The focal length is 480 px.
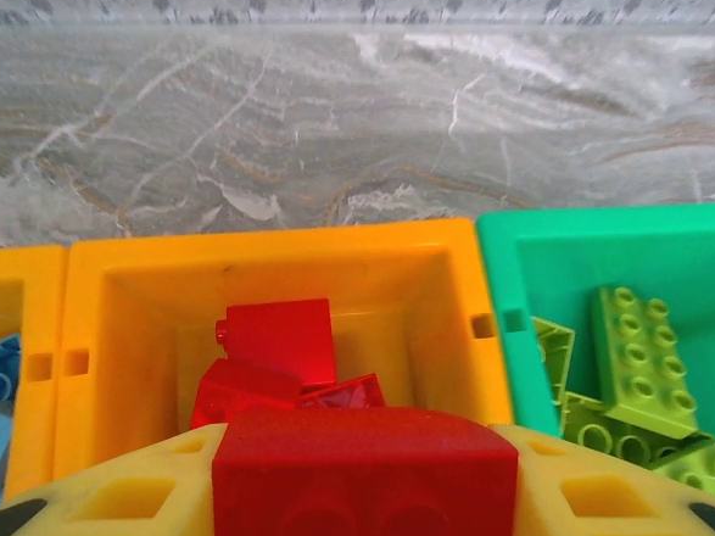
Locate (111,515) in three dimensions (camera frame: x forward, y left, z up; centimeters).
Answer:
(6.4, 3.4, -3.4)

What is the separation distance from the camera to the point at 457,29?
27.7 centimetres

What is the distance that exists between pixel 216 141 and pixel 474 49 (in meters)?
0.15

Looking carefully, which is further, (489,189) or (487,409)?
(489,189)

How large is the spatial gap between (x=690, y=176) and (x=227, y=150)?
0.25m

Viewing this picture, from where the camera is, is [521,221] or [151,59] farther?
[151,59]

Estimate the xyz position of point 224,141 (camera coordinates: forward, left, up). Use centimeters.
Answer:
(23.8, 6.6, 6.3)

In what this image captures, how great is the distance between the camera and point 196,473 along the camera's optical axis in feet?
0.23

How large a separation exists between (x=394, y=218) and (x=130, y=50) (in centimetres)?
16.5

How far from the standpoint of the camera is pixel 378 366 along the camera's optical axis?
0.20 metres

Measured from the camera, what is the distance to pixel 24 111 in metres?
0.23

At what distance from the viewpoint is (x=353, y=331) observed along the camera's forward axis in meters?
0.20

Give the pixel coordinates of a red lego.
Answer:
(363, 475)

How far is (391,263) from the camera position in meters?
0.15

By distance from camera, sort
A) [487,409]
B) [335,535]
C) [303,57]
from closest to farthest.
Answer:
[335,535] < [487,409] < [303,57]

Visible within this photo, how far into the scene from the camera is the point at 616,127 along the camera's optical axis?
0.868ft

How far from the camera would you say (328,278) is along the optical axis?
0.523ft

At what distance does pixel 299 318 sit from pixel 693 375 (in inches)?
6.73
